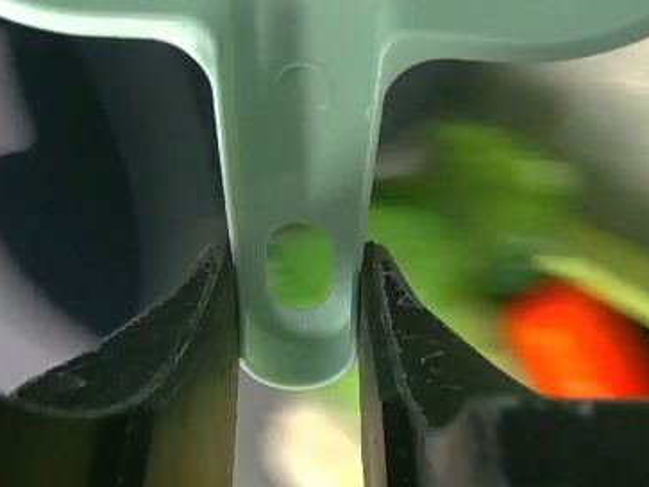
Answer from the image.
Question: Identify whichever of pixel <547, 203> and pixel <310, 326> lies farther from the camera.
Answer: pixel <547, 203>

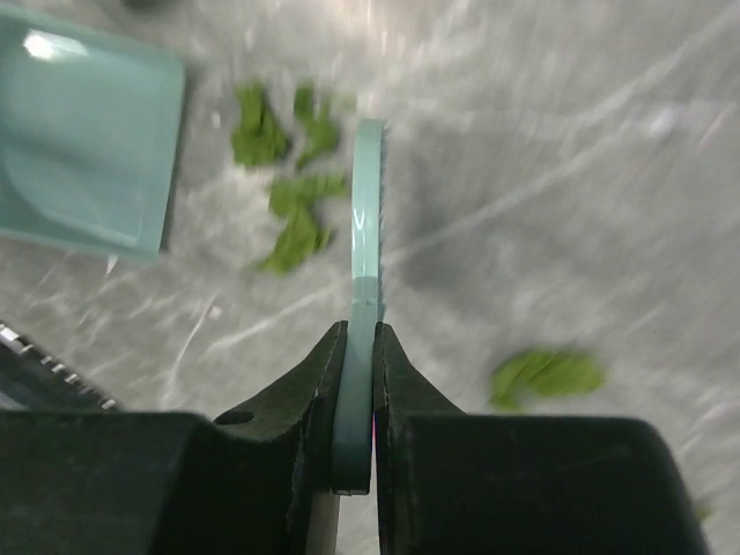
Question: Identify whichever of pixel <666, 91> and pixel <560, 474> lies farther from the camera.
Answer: pixel <666, 91>

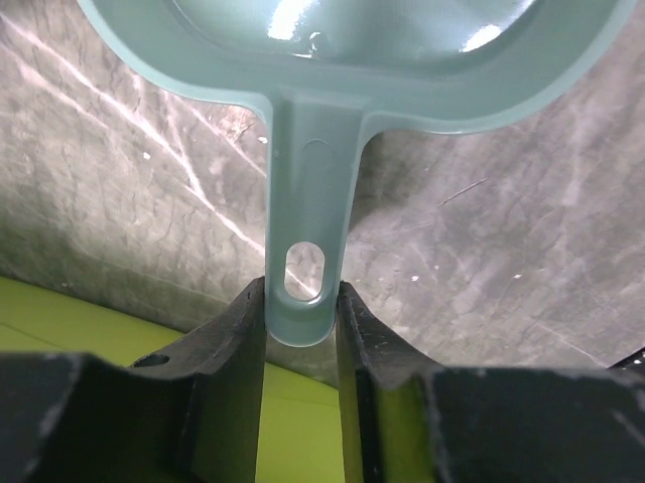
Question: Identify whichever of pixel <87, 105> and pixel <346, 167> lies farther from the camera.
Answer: pixel <87, 105>

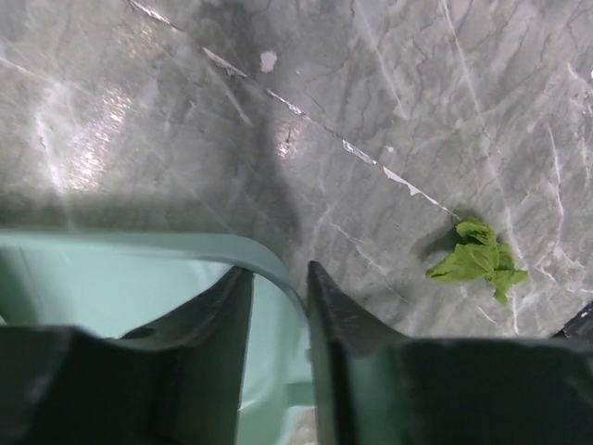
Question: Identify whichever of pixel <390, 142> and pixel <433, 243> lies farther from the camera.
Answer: pixel <433, 243>

